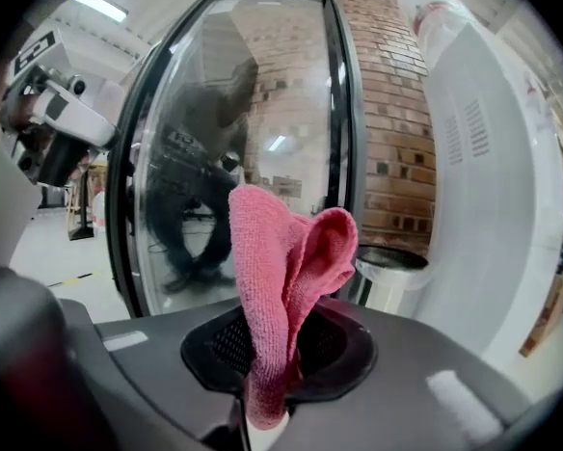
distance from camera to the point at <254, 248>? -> about 6.5 cm
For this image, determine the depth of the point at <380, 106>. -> about 39.0 cm
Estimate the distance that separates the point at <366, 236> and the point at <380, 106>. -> about 50.3 cm
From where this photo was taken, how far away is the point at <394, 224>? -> about 44.1 cm
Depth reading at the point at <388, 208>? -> about 44.2 cm
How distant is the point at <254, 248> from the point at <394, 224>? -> about 55.9 cm
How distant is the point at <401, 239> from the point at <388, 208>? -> about 12.6 cm
